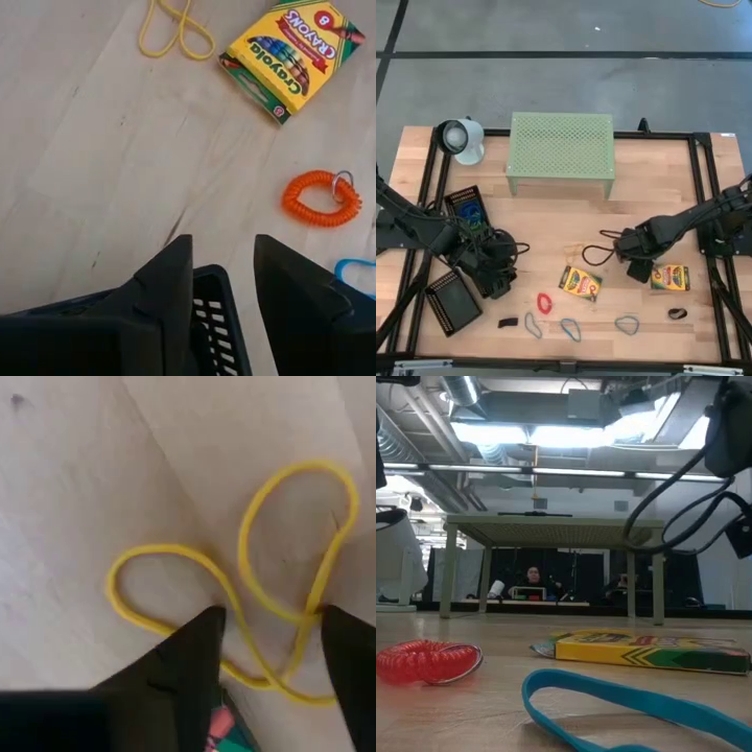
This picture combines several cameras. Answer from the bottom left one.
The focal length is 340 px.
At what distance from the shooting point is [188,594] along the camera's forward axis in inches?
3.98

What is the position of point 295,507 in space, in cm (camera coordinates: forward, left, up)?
(8.7, -2.9, 1.5)

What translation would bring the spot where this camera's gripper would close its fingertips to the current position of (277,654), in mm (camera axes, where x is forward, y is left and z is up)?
(1, -1, -11)

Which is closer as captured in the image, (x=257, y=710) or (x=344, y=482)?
(x=344, y=482)

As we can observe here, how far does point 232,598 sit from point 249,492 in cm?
3.1

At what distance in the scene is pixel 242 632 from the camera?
0.105m

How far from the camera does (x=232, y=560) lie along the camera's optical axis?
0.095 meters

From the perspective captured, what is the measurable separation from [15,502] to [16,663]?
5.3 cm

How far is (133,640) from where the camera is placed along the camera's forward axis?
0.360 feet

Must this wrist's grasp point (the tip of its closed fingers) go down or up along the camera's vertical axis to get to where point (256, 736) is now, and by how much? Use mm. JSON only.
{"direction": "down", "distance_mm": 46}

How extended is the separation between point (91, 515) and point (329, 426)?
65mm

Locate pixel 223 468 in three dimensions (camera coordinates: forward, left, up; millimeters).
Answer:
(85, -9, 24)

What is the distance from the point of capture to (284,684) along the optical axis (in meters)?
0.112

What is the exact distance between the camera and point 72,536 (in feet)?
0.320

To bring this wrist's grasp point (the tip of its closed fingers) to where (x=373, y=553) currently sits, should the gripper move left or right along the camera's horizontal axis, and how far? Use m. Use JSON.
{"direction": "right", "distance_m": 0.024}

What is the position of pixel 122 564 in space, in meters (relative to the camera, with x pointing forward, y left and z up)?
(0.100, 0.018, 0.000)

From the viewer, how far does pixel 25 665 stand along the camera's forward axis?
11.8cm

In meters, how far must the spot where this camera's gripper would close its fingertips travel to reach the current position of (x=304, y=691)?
0.029

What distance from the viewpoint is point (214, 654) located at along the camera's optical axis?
90mm

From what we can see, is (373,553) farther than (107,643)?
No

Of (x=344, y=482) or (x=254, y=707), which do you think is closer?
(x=344, y=482)

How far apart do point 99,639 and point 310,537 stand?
71mm

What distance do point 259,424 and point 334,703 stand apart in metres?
0.096

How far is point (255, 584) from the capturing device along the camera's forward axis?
0.098m

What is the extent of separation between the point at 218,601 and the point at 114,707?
66mm
